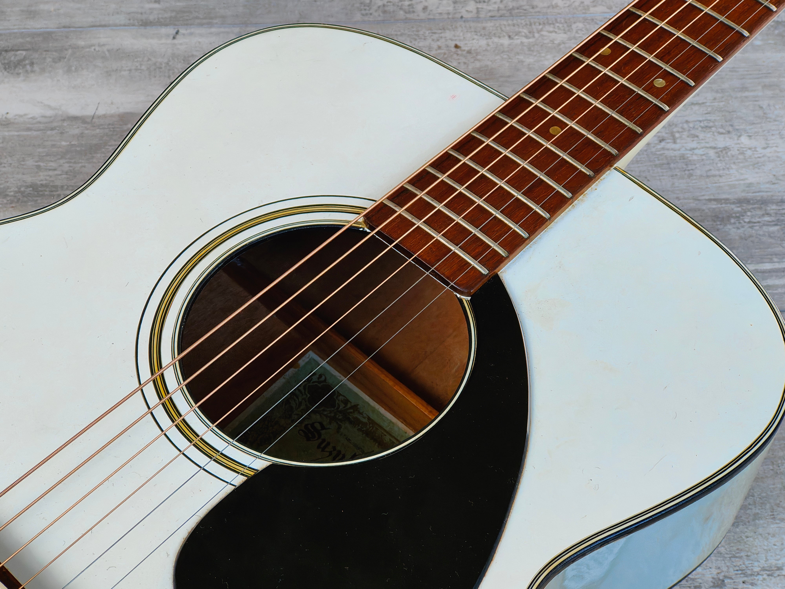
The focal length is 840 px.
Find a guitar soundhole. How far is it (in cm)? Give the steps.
Pixel: (323, 347)
Opposite edges: (180, 347), (469, 345)
Apparent span = √((469 - 180)² + (347 - 345)²) = 289 px
Physical span ≈ 9.9 cm
Distance from the camera = focal length · physical span / apparent span = 840 · 9.9 / 289 = 28.8 cm
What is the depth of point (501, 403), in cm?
21.8
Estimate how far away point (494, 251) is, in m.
0.233
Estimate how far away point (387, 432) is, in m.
0.286
